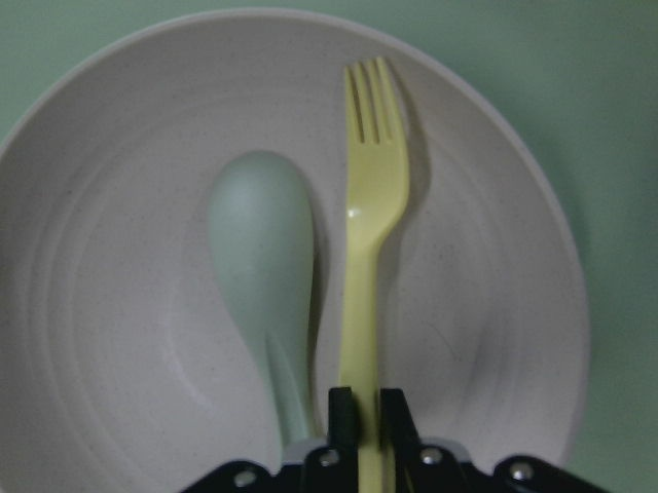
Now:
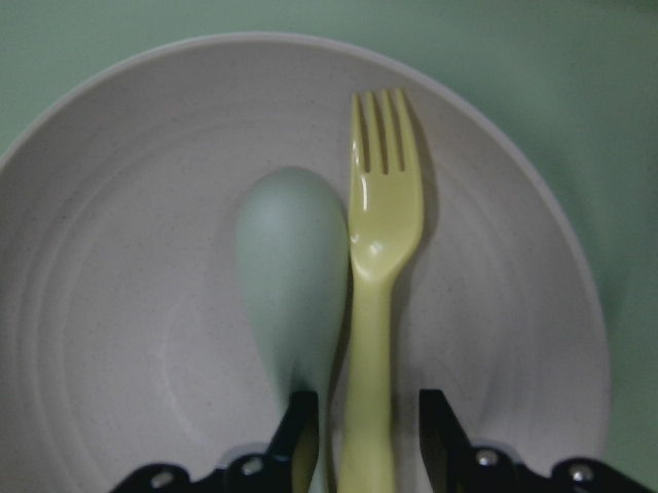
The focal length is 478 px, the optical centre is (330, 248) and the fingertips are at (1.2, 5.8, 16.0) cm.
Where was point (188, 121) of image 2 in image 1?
[188, 97]
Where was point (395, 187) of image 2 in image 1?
[384, 156]
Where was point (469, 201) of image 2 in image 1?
[458, 171]
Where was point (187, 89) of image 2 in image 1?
[187, 65]
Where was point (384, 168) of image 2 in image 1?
[376, 139]
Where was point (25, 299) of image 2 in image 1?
[34, 272]
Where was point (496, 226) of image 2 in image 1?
[484, 194]
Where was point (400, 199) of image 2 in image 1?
[388, 168]
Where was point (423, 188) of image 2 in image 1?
[408, 157]
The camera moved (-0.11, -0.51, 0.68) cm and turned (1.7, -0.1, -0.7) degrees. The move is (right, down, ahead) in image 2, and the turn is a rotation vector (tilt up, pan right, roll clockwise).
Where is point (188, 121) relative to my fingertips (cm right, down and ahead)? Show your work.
Match in image 1: (188, 97)
Lens distortion: small
Without the rotation = (188, 97) rotated by (-1.7, 0.1, 0.7) degrees = (192, 111)
Disparity in y = 111 − 121 = -10 px
Pixels from centre = 111 − 248 = -137 px
Depth = (focal length × move down − pixels from centre × move ahead) ÷ disparity = (478 × (-0.51) − (-137) × 0.68) ÷ (-10) = (-243.78 − (-93.16)) ÷ (-10) = -150.62 ÷ (-10) = 15.1 cm
Right of the camera = (x − centre x) × depth ÷ focal length = (188 − 330) × 15.1 ÷ 478 = -4.5 cm
Down from the camera = (y − centre y) × depth ÷ focal length = (121 − 248) × 15.1 ÷ 478 = -4.0 cm
Offset = (right, down, depth) − fingertips = (-4.5, -4.0, 15.1) − (1.2, 5.8, 16.0) = (-5.7, -9.8, -0.9) cm
Would the fingertips close on that exact spot? no
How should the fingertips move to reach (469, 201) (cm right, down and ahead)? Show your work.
Match in image 1: (458, 171)
Lens distortion: small
Without the rotation = (458, 171) rotated by (-1.7, 0.1, 0.7) degrees = (459, 187)
Disparity in y = 187 − 201 = -14 px
Pixels from centre = 187 − 248 = -61 px
Depth = (focal length × move down − pixels from centre × move ahead) ÷ disparity = (478 × (-0.51) − (-61) × 0.68) ÷ (-14) = (-243.78 − (-41.48)) ÷ (-14) = -202.3 ÷ (-14) = 14.5 cm
Right of the camera = (x − centre x) × depth ÷ focal length = (469 − 330) × 14.5 ÷ 478 = 4.2 cm
Down from the camera = (y − centre y) × depth ÷ focal length = (201 − 248) × 14.5 ÷ 478 = -1.4 cm
Offset = (right, down, depth) − fingertips = (4.2, -1.4, 14.5) − (1.2, 5.8, 16.0) = (3.0, -7.2, -1.5) cm
Would the fingertips close on that exact spot? no
